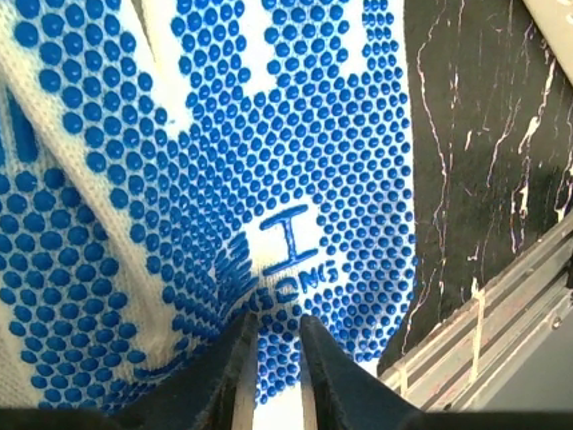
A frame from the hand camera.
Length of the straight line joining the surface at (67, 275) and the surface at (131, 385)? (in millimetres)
29 millimetres.
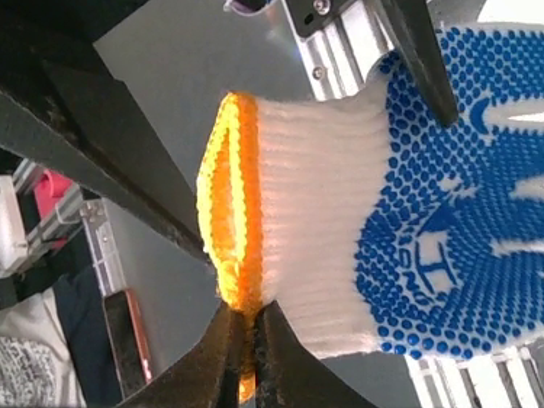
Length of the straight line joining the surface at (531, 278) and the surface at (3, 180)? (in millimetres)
1009 millimetres.
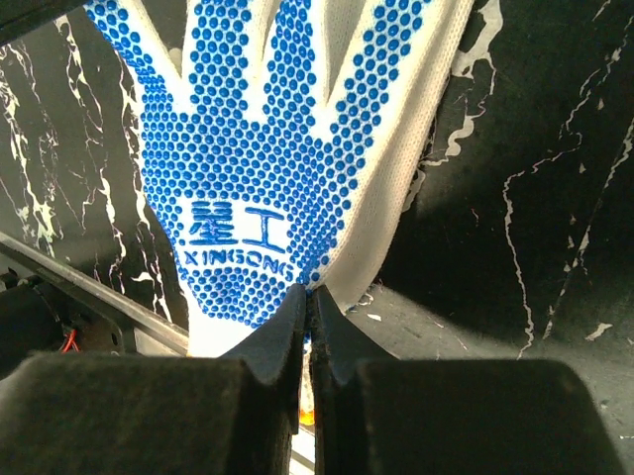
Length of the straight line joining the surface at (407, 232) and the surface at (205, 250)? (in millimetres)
81 millimetres.
